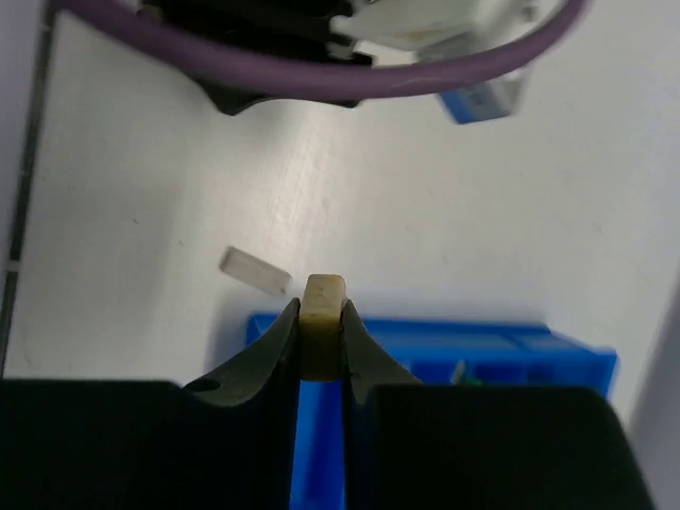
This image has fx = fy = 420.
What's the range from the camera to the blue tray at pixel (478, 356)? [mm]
The camera is 337 mm from the blue tray at pixel (478, 356).

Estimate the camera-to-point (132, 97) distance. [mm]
The depth is 293 mm.

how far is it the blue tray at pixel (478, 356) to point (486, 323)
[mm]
About 112 mm apart.

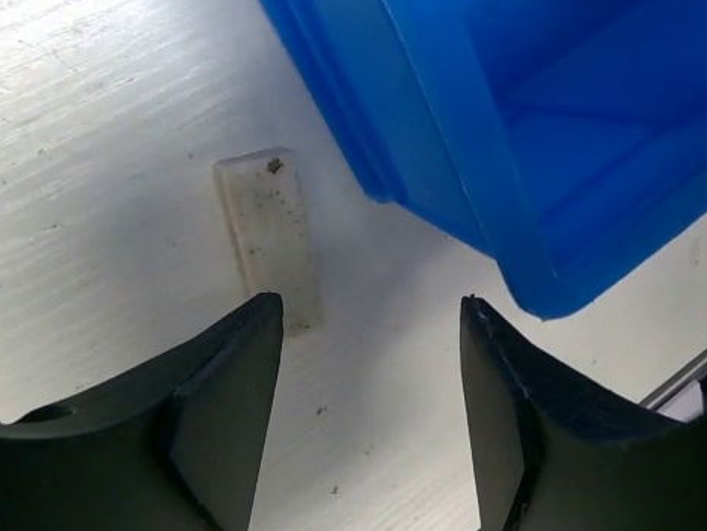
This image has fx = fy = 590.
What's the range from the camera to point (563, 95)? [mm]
The camera is 168 mm from point (563, 95).

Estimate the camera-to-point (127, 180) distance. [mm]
The depth is 156 mm.

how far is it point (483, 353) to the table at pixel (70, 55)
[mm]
About 117 mm apart.

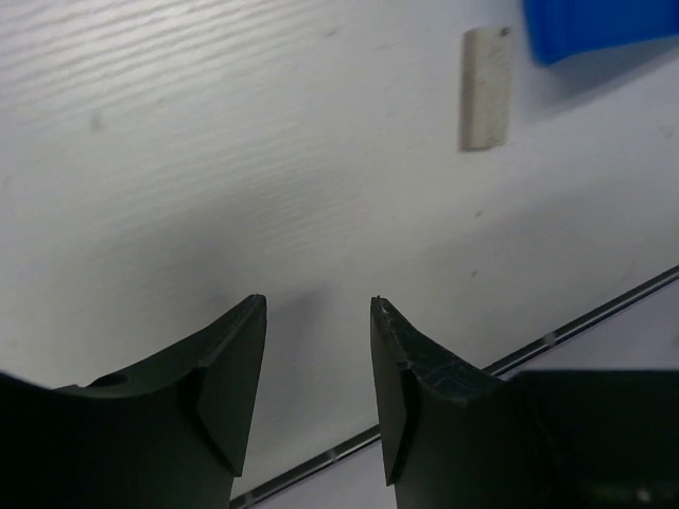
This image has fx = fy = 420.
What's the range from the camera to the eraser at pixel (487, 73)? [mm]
The camera is 194 mm from the eraser at pixel (487, 73).

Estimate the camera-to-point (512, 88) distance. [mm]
The depth is 213 mm.

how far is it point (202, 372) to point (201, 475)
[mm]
About 21 mm apart.

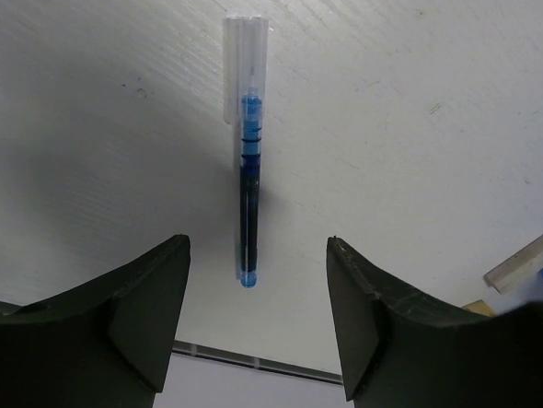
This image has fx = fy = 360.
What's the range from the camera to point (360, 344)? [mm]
The camera is 92 mm from point (360, 344).

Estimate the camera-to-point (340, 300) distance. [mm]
The depth is 116 mm.

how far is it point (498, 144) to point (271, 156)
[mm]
About 137 mm apart.

